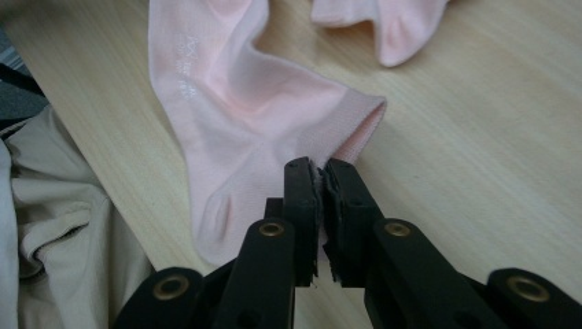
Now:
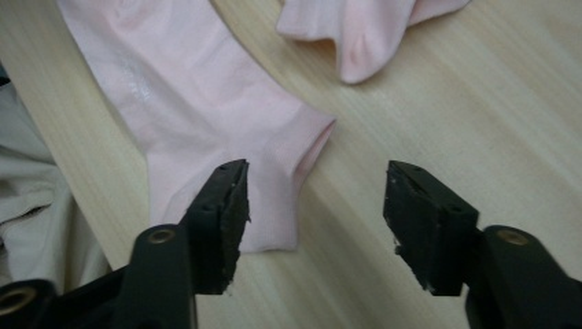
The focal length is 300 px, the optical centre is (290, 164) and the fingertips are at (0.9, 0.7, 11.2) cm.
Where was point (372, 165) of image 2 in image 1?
[423, 145]
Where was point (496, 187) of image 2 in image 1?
[565, 156]
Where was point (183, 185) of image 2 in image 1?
[218, 186]
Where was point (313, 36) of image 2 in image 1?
[351, 20]
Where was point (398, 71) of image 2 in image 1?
[438, 50]
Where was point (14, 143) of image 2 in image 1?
[48, 166]
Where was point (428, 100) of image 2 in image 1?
[475, 75]
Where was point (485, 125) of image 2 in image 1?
[541, 93]
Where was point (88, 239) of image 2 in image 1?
[128, 255]
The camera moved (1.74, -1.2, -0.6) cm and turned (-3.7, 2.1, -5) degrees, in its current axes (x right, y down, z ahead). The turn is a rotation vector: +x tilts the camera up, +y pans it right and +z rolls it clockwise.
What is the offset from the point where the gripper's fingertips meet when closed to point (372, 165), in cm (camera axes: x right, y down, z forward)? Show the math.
Same point in image 1: (423, 145)
Lens distortion: small
Without the rotation = (423, 145) rotated by (3.7, -2.1, 5) degrees = (413, 137)
Parallax in x = 413 − 372 = 41 px
Pixels from centre = 413 − 290 = 123 px
Depth = (focal length × move right − pixels from centre × move ahead) / parallax = (300 × 1.74 − 123 × (-0.6)) / 41 = (522 − (-73.8)) / 41 = 595.8 / 41 = 14.5 cm
Right of the camera = (x − centre x) × depth / focal length = (372 − 290) × 14.5 / 300 = 4.0 cm
Down from the camera = (y − centre y) × depth / focal length = (165 − 164) × 14.5 / 300 = 0.0 cm
Offset = (right, down, depth) − fingertips = (4.0, 0.0, 14.5) − (0.9, 0.7, 11.2) = (3.1, -0.7, 3.3) cm
Between the fingers? no
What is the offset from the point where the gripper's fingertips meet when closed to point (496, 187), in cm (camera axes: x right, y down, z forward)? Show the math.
Same point in image 1: (565, 156)
Lens distortion: small
Without the rotation = (565, 156) rotated by (3.7, -2.1, 5) degrees = (546, 160)
Parallax in x = 546 − 496 = 50 px
Pixels from centre = 546 − 290 = 256 px
Depth = (focal length × move right − pixels from centre × move ahead) / parallax = (300 × 1.74 − 256 × (-0.6)) / 50 = (522 − (-153.6)) / 50 = 675.6 / 50 = 13.5 cm
Right of the camera = (x − centre x) × depth / focal length = (496 − 290) × 13.5 / 300 = 9.3 cm
Down from the camera = (y − centre y) × depth / focal length = (187 − 164) × 13.5 / 300 = 1.0 cm
Offset = (right, down, depth) − fingertips = (9.3, 1.0, 13.5) − (0.9, 0.7, 11.2) = (8.4, 0.3, 2.3) cm
Between the fingers? no
